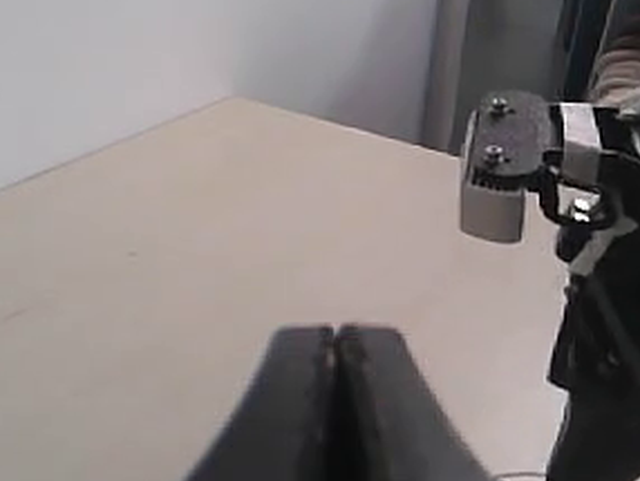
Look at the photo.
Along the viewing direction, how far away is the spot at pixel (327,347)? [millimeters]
111
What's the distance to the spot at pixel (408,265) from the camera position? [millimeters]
779
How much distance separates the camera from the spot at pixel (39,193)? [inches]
32.4
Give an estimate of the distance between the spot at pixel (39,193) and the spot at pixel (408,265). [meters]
0.279
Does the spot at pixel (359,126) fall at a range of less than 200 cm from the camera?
yes
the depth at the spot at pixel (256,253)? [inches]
30.4
